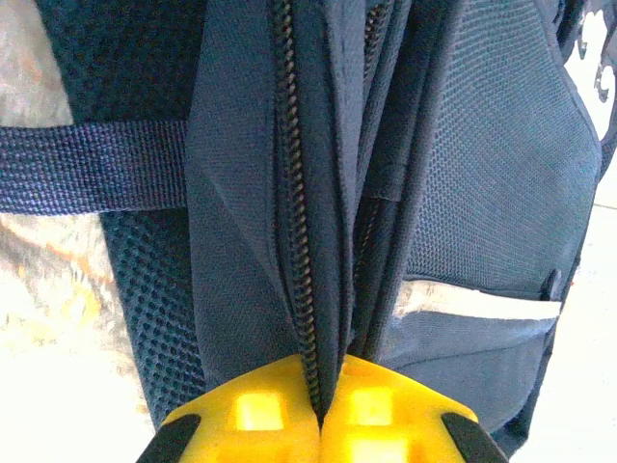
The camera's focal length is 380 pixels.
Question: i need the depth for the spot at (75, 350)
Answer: Depth: 12.9 cm.

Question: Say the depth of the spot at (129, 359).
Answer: That's 14.4 cm.

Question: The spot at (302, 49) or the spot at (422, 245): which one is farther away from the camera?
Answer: The spot at (422, 245), I'd say.

